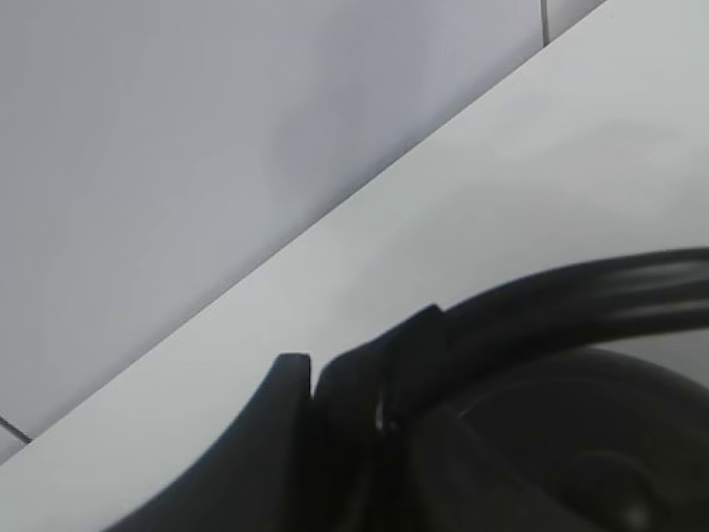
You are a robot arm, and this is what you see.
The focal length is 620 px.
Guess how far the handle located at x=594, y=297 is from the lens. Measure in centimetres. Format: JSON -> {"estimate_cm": 9}
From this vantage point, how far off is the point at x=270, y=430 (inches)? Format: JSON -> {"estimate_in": 3}
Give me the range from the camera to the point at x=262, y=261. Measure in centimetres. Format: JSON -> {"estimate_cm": 39}
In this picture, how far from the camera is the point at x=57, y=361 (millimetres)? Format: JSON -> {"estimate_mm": 331}
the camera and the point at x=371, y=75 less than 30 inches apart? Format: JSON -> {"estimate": true}
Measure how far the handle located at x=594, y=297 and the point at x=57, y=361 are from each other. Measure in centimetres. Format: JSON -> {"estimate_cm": 31}
